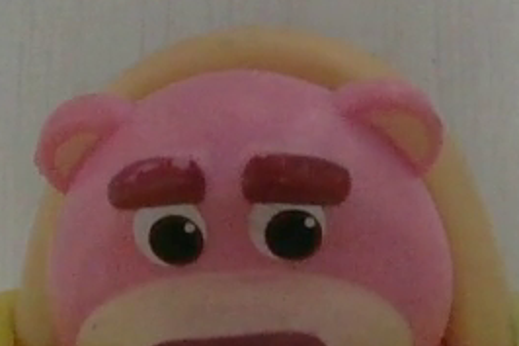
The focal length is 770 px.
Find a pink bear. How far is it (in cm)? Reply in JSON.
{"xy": [248, 274], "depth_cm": 6.8}
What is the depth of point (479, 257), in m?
0.077
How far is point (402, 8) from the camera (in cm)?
11.1
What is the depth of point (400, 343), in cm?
6.8
